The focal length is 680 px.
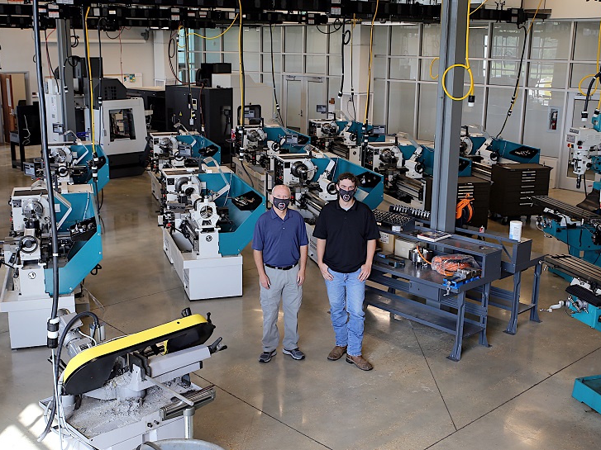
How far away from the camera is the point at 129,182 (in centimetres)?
1262

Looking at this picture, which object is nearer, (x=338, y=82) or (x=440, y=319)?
(x=440, y=319)

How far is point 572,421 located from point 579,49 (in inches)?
343

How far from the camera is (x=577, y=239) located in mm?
7165

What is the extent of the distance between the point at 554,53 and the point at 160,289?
8.57 metres

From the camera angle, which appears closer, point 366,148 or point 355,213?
point 355,213

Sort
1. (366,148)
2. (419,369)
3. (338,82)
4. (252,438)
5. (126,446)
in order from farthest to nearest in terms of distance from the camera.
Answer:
(338,82) → (366,148) → (419,369) → (252,438) → (126,446)

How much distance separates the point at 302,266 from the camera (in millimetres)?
5168

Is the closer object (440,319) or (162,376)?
(162,376)

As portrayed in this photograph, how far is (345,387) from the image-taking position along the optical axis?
503 centimetres

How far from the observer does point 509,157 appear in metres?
10.5

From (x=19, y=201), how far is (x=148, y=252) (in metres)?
2.75

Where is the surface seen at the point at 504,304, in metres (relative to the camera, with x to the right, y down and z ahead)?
(1.89, 0.74, 6.27)

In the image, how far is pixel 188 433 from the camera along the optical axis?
3.53 m

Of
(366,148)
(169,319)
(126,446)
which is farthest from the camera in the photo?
(366,148)

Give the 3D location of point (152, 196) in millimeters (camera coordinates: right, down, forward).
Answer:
(-2487, -472, 11330)

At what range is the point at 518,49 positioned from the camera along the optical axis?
41.3ft

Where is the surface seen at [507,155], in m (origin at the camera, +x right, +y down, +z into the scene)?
(3.23, -1.09, 10.57)

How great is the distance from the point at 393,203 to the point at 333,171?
1606 millimetres

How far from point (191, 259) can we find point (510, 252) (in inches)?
121

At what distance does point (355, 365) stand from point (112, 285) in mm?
3093

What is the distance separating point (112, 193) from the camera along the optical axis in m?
11.6

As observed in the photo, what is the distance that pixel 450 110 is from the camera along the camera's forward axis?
18.8 feet
